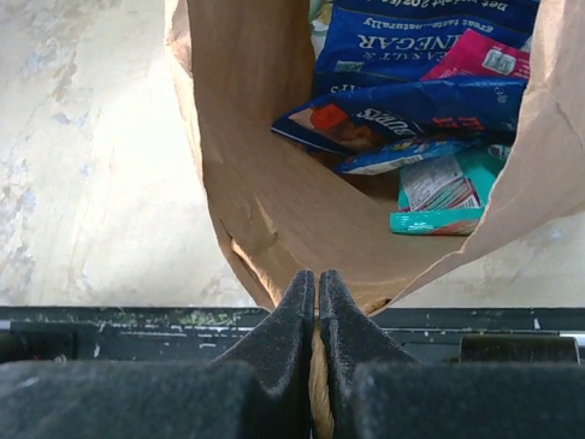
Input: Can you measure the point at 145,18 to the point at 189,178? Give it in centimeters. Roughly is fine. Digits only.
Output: 24
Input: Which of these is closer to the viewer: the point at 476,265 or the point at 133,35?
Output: point at 476,265
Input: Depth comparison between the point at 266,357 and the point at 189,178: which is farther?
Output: point at 189,178
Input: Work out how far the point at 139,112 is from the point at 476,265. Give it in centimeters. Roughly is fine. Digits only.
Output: 45
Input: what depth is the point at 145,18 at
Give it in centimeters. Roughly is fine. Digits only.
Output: 63
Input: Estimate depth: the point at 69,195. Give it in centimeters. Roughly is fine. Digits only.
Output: 65
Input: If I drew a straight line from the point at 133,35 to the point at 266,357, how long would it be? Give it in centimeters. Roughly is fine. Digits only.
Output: 65
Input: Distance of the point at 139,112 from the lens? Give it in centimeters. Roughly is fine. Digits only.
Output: 62
